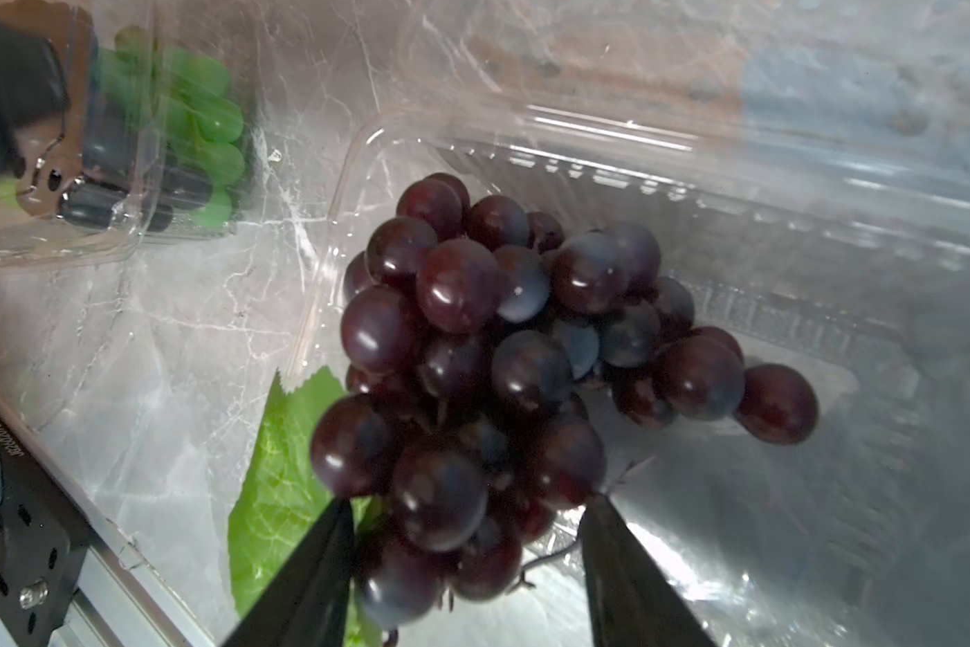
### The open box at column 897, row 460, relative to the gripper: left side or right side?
right

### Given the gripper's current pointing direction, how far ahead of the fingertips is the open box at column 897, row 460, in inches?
About 1.0 inches, forward only.

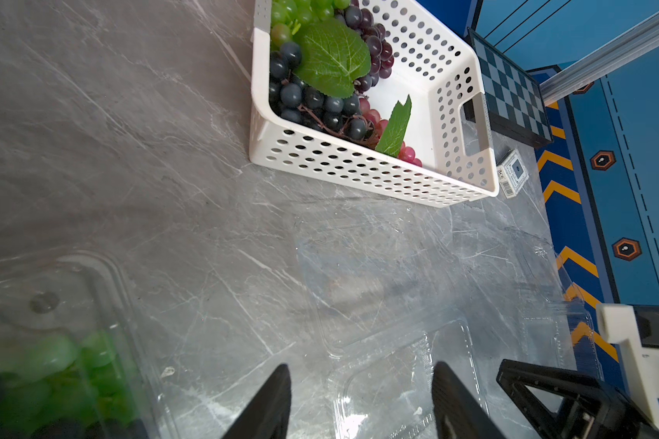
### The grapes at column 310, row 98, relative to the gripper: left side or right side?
left

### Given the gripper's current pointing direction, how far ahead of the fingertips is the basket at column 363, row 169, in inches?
About 7.3 inches, forward only.

